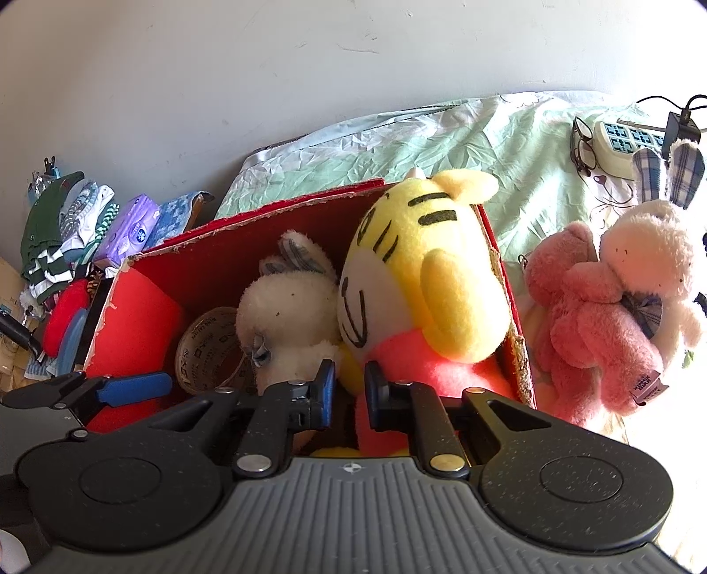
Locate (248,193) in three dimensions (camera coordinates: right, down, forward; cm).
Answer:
(-16.5, -14.7, 48.4)

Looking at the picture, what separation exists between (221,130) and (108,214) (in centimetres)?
33.5

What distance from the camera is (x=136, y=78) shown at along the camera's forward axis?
1.432ft

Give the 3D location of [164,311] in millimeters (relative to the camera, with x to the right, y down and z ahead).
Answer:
(-188, 24, 289)

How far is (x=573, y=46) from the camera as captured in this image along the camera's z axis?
336 mm

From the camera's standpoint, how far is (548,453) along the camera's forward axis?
5.3cm

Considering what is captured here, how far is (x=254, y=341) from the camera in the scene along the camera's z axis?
0.654ft

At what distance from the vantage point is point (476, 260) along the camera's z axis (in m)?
0.116

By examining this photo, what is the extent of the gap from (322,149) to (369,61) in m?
0.168

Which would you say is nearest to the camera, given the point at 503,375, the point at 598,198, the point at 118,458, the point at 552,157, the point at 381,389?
the point at 118,458

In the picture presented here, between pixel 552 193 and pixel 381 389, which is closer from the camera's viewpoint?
pixel 381 389

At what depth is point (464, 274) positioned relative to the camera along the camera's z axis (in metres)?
0.107

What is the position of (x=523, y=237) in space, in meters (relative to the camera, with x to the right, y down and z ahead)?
(0.166, -0.049, 0.292)

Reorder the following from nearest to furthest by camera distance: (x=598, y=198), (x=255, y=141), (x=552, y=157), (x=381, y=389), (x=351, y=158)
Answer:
1. (x=381, y=389)
2. (x=598, y=198)
3. (x=552, y=157)
4. (x=351, y=158)
5. (x=255, y=141)

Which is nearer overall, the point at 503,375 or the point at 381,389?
the point at 381,389

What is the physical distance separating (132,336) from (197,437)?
0.246m

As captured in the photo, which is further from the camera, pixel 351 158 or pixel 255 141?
pixel 255 141

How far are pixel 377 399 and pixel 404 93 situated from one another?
20.67 inches

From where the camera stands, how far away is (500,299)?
0.107 metres

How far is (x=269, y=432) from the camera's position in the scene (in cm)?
6.5

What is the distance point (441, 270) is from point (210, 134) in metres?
0.621

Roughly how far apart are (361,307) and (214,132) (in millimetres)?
580

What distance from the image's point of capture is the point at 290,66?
0.446m
